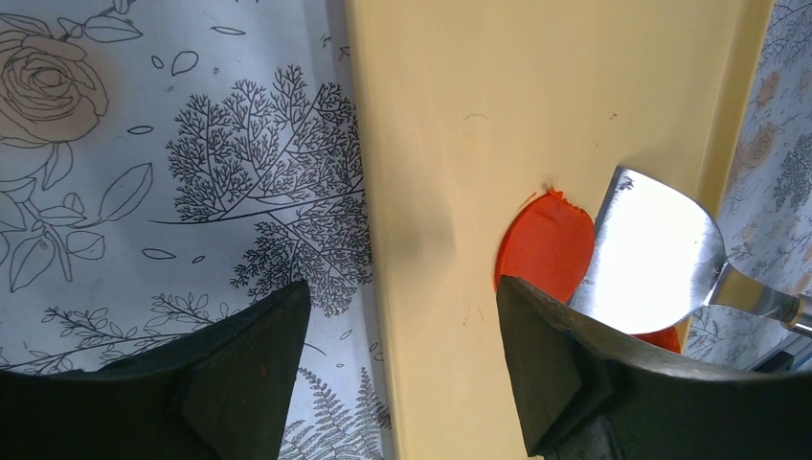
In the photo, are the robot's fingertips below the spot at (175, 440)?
no
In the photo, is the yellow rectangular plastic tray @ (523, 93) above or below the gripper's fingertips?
above
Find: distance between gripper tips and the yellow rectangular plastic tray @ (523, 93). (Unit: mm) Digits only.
91
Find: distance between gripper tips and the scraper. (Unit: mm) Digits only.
149
